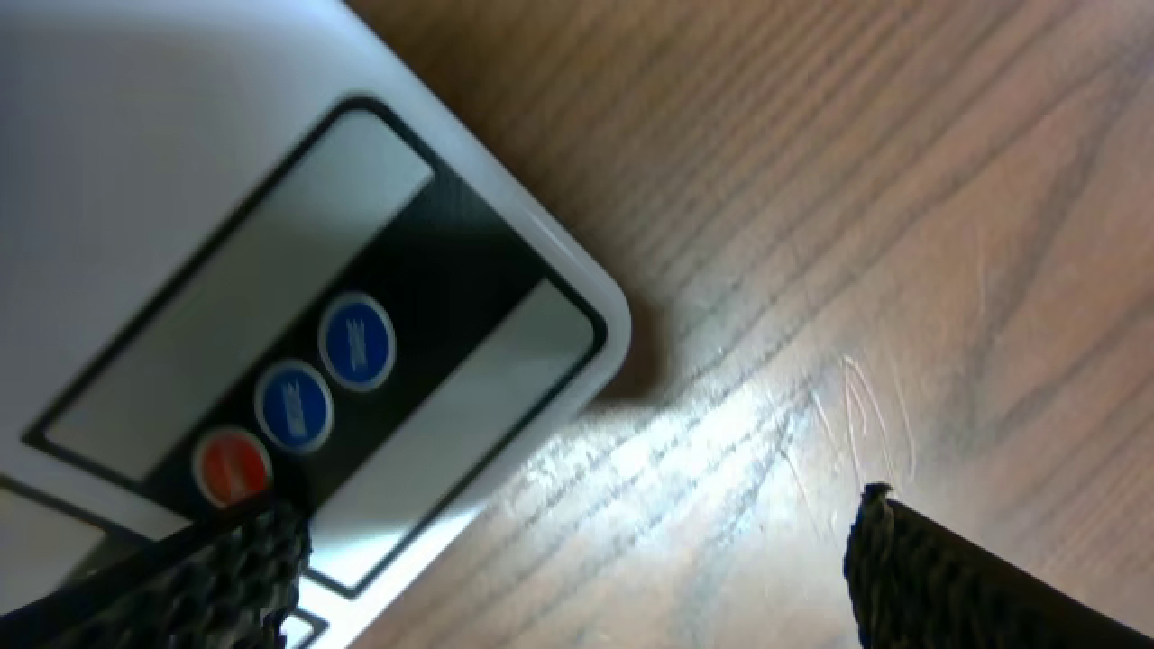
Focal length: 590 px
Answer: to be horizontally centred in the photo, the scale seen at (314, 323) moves right.
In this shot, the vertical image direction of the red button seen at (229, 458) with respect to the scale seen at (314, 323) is down.
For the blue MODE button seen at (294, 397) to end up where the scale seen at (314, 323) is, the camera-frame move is 0.2 in to the right, 0.4 in up and 0.1 in back.
